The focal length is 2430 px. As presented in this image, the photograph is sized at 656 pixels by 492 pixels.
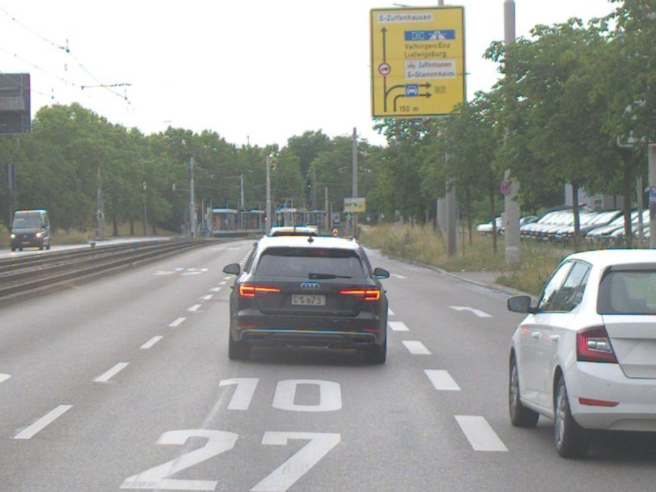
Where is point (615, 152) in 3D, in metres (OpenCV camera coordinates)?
(5.51, -1.79, 47.03)

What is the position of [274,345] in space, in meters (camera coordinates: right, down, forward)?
(-0.59, 1.09, 26.70)

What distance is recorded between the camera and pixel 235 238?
85.9 feet

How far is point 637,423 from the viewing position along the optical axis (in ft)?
52.1

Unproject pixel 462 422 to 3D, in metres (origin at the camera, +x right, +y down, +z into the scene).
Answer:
(1.09, 1.42, 19.79)

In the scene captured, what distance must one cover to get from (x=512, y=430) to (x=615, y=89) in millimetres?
27970

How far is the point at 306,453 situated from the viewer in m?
17.1

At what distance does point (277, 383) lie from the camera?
23627mm

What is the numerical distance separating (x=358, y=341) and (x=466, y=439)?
777 cm

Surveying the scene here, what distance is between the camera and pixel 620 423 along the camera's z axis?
52.3 feet

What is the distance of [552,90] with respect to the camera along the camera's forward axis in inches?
1884

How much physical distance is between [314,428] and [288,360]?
8.22 meters

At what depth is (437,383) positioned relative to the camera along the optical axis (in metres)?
24.1

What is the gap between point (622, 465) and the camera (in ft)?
53.3

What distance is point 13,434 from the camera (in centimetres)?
1790
